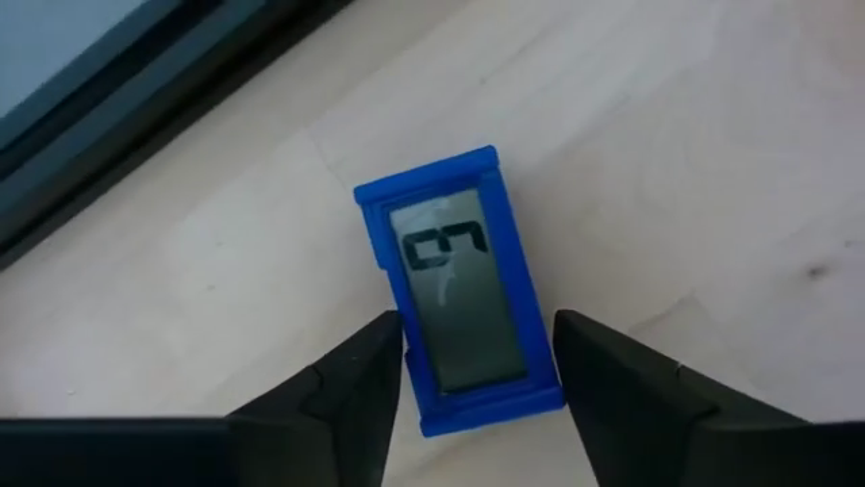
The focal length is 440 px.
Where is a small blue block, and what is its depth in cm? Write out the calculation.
Position in the image: (460, 291)
Edge pixels: (423, 165), (494, 422)
Apparent size = √((494 - 423)² + (422 - 165)²) = 267 px
Actual size ≈ 6.1 cm
Depth = focal length · actual size / apparent size = 440 · 6.1 / 267 = 10.1 cm
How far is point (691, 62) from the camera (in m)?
0.10
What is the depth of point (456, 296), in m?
0.10
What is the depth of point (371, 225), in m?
0.10
